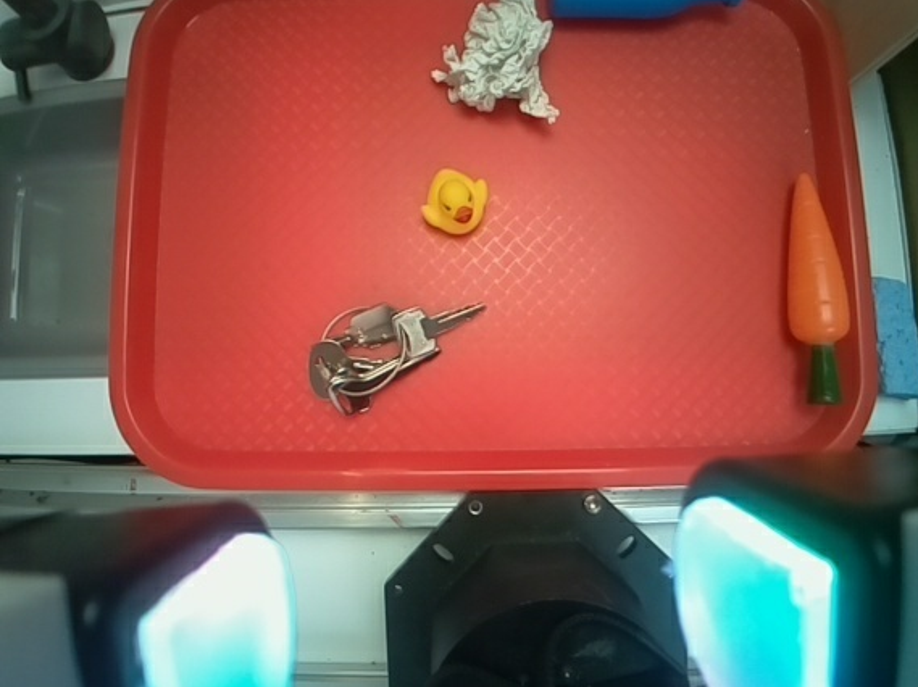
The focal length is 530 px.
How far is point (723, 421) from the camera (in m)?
0.29
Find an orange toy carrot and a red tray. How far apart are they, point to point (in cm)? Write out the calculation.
Orange toy carrot: pixel (818, 278), depth ≈ 27.2 cm
Red tray: pixel (212, 423), depth ≈ 28.0 cm
Difference across the image ≈ 33.0 cm
Depth difference = 28.0 − 27.2 = 0.8 cm
Straight-line distance = √(difference across the image² + depth difference²) = √(33.0² + 0.8²) = 33.0 cm
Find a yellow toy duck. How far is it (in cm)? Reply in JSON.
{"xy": [455, 200], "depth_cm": 27.6}
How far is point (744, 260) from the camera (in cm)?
29.3
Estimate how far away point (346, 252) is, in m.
0.29
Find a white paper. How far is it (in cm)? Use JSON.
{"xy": [497, 50], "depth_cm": 26.3}
